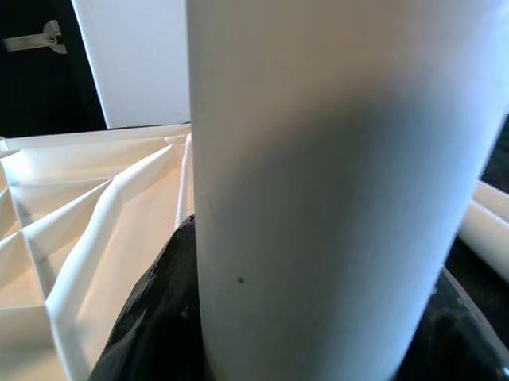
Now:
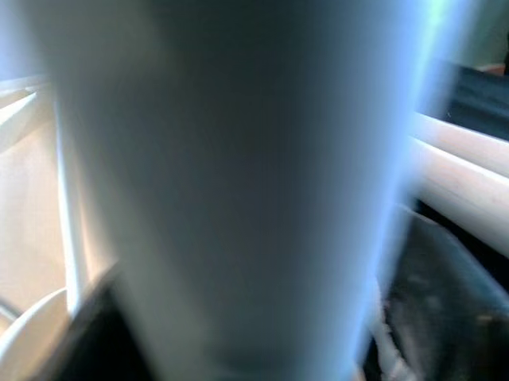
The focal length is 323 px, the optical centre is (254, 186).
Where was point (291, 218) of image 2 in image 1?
out of view
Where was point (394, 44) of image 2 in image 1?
out of view
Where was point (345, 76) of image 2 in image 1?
out of view
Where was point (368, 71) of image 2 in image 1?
out of view
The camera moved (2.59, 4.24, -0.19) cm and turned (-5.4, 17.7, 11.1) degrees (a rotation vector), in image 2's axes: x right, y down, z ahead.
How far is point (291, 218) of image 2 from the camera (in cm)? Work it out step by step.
Same point in image 1: out of view, so can't triangulate
Depth by eye ~ 5.7 cm
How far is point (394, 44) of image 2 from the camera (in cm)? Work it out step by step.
Same point in image 1: out of view, so can't triangulate
Depth by eye ~ 4.8 cm
